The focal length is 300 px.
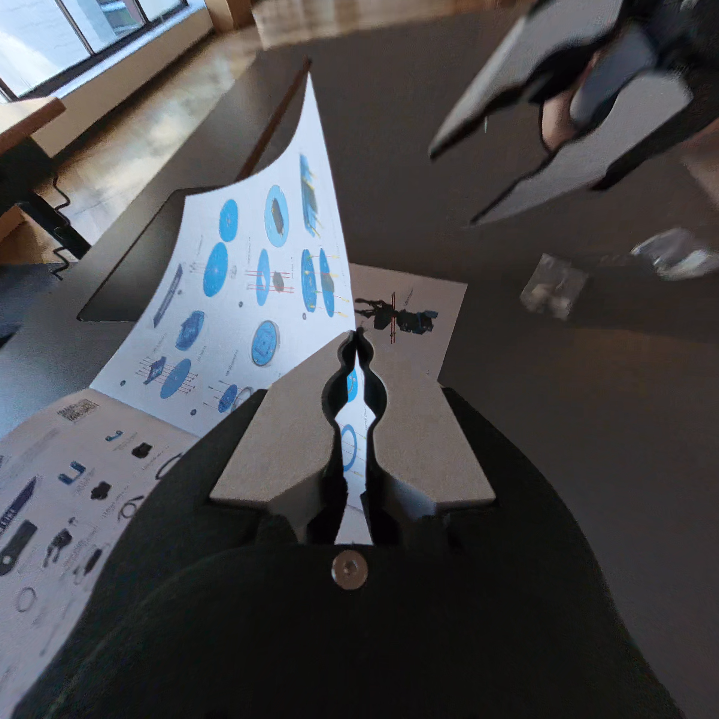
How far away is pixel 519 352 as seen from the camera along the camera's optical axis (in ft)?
0.764

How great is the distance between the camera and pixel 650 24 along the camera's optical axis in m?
0.146

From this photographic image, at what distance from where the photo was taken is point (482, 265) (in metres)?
0.286

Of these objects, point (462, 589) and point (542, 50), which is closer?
point (462, 589)

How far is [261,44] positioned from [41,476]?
226.87 inches

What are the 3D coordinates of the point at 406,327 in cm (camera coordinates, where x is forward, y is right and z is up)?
(25.9, 4.0, 2.8)

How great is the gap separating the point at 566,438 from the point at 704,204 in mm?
291

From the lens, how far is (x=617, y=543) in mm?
164

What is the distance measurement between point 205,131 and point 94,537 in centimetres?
65.6

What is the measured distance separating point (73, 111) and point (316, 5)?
4.207m

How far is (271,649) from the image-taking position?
0.042 metres

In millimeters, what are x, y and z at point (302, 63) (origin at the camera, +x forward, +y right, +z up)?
(686, -130, 673)

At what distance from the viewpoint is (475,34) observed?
0.625 meters

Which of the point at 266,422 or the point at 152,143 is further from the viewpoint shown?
the point at 152,143

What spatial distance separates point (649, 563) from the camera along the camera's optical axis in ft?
0.517

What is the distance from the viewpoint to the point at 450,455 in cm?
7.4

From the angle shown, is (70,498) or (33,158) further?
(33,158)

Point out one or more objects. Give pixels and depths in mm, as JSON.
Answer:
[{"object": "instruction sheet", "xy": [249, 296], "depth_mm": 260}, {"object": "table", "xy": [583, 389], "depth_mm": 211}]
